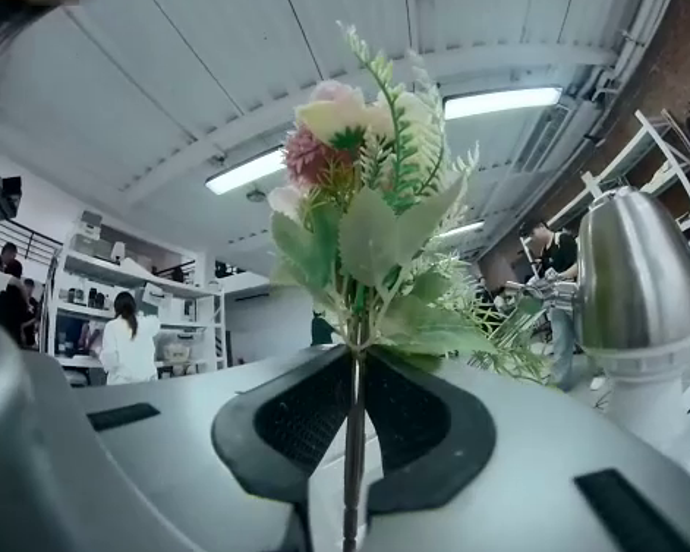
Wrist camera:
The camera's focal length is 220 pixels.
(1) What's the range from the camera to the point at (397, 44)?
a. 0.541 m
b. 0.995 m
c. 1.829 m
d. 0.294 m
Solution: b
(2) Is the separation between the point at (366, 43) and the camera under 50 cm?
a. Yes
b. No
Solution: b
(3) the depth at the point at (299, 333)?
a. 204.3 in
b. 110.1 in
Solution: a
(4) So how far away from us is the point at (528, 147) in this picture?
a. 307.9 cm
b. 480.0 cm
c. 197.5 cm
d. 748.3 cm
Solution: c
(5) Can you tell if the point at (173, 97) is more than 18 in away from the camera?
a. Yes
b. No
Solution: a
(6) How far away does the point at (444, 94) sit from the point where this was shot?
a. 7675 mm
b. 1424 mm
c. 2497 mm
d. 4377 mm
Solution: b
